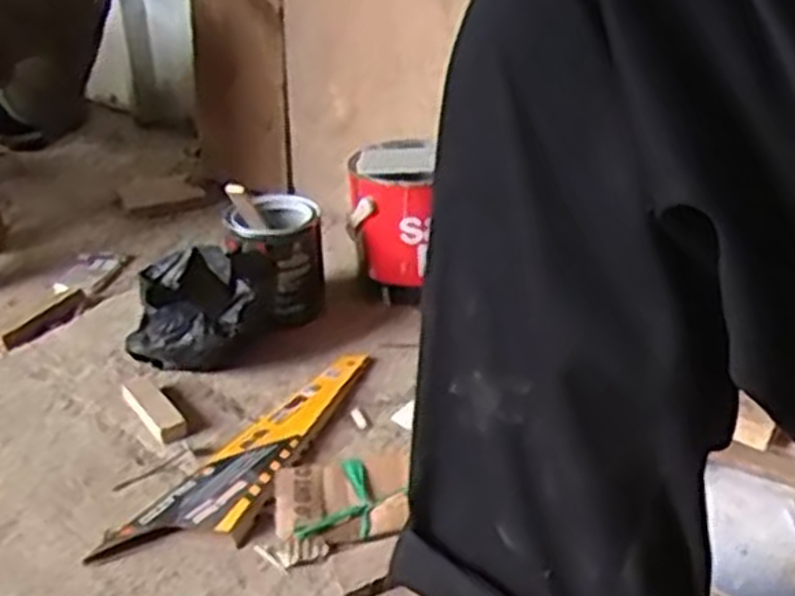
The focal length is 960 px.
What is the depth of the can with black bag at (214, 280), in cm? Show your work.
Edge pixels: (124, 345), (322, 236)
Physical size ≈ 25.0 cm
Size in the image = √((322 − 124)² + (345 − 236)²) = 226 px
Depth = focal length × physical size / size in the image = 960 × 25.0 / 226 = 106.2 cm
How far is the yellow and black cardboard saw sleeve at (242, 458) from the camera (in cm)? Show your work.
Edge pixels: (88, 563), (362, 354)
Physical size ≈ 32.7 cm
Size in the image = √((362 − 88)² + (563 − 354)²) = 345 px
Depth = focal length × physical size / size in the image = 960 × 32.7 / 345 = 91.0 cm
